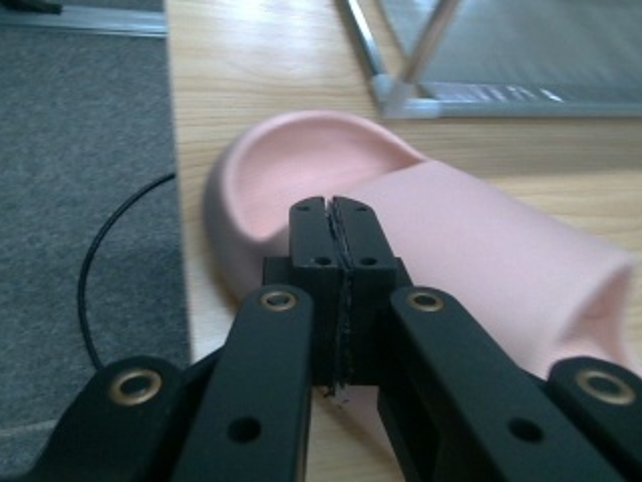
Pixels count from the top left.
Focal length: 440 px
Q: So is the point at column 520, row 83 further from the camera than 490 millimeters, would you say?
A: no
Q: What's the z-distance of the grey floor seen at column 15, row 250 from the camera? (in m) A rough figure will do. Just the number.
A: 0.74
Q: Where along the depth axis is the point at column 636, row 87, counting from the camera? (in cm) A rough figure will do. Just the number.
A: 33
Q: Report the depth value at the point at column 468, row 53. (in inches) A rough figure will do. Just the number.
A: 12
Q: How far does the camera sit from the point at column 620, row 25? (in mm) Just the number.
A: 376
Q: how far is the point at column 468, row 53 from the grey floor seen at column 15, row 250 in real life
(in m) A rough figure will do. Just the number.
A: 0.79
